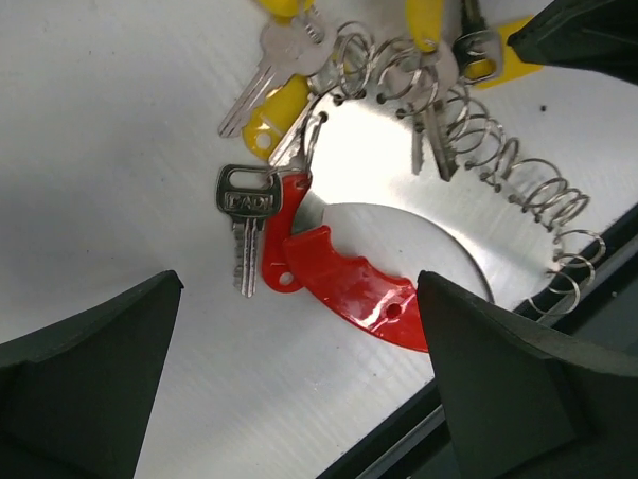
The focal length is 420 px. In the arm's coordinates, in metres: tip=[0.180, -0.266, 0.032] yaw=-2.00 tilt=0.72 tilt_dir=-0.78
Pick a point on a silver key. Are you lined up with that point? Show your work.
Silver key: at (250, 206)
Where the gripper would land if it went straight down: (286, 268)
Gap right in the image ≈ -0.013 m
Gap up in the image ≈ 0.025 m
Image right, in the arm's axes = (cos(yaw), sin(yaw)) = (cos(-2.00), sin(-2.00)) = (-0.416, -0.909)
Image up, in the arm's axes = (-sin(yaw), cos(yaw)) = (0.909, -0.416)
Move = gap right * image right + gap up * image up = -0.013 * (-0.416, -0.909) + 0.025 * (0.909, -0.416) = (0.028, 0.001) m
Target = tip + move = (0.180, -0.266) + (0.028, 0.001) = (0.208, -0.265) m
Length of the move = sqrt(0.028^2 + 0.001^2) = 0.028 m
Lined up (within 0.02 m)? 0.028 >= 0.02, so no
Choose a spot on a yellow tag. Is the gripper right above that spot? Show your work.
Yellow tag: at (273, 118)
Where the gripper would land if it went straight down: (286, 268)
Gap right in the image ≈ -0.004 m
Gap up in the image ≈ 0.057 m
Image right, in the arm's axes = (cos(yaw), sin(yaw)) = (cos(-2.00), sin(-2.00)) = (-0.416, -0.909)
Image up, in the arm's axes = (-sin(yaw), cos(yaw)) = (0.909, -0.416)
Move = gap right * image right + gap up * image up = -0.004 * (-0.416, -0.909) + 0.057 * (0.909, -0.416) = (0.053, -0.020) m
Target = tip + move = (0.180, -0.266) + (0.053, -0.020) = (0.233, -0.286) m
Length of the move = sqrt(0.053^2 + (-0.020)^2) = 0.057 m
Lined up (within 0.02 m)? 0.057 >= 0.02, so no
